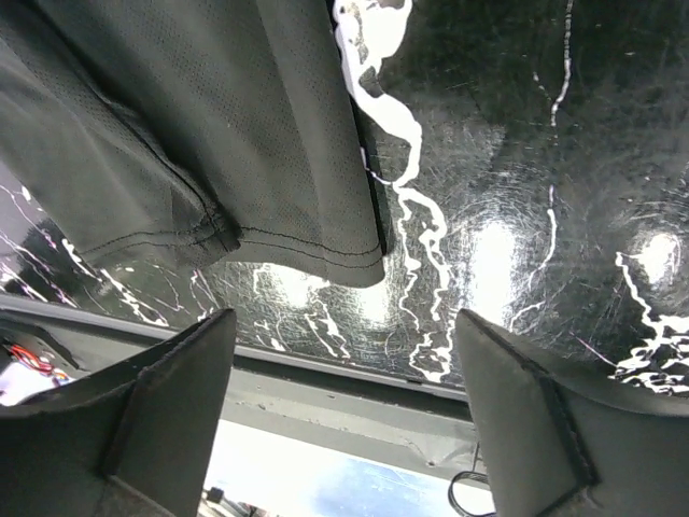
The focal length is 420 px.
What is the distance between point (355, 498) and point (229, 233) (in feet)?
1.402

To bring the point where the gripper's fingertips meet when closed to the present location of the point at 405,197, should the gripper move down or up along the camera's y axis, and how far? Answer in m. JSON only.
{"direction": "up", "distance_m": 0.045}

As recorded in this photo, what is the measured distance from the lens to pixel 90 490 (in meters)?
0.068

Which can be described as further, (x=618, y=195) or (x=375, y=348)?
(x=375, y=348)

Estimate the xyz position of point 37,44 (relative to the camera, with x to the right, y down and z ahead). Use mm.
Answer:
(-112, -79, 150)

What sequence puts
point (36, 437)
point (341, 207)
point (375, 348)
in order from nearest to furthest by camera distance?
point (36, 437), point (341, 207), point (375, 348)

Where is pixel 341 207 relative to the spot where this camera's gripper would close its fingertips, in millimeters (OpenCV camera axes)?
(-1, -42, 25)

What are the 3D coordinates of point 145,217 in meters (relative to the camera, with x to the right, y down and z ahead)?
(-0.108, -0.024, 0.222)

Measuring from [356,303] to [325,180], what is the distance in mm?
79

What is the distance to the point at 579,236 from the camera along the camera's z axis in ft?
0.502

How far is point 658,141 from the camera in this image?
0.122 metres

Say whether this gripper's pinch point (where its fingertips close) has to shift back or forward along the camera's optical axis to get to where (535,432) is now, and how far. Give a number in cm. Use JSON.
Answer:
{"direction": "back", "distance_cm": 6.2}

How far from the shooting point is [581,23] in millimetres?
107

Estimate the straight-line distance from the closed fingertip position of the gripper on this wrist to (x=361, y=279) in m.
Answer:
0.043

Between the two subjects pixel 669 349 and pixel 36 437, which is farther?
pixel 669 349

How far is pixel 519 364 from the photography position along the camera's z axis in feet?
0.312

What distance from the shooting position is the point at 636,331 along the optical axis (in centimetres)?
17.8

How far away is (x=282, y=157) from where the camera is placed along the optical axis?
16.9 cm

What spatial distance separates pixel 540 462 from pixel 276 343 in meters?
0.220

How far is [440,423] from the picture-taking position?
0.296 metres

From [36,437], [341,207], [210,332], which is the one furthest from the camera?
[341,207]

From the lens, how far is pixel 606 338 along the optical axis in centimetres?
18.7

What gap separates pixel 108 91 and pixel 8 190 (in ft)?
0.446

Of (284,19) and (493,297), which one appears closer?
(284,19)

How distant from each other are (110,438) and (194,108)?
0.130 m

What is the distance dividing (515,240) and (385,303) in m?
0.076

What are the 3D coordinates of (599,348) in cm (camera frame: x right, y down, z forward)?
(11.6, 3.9, 19.3)
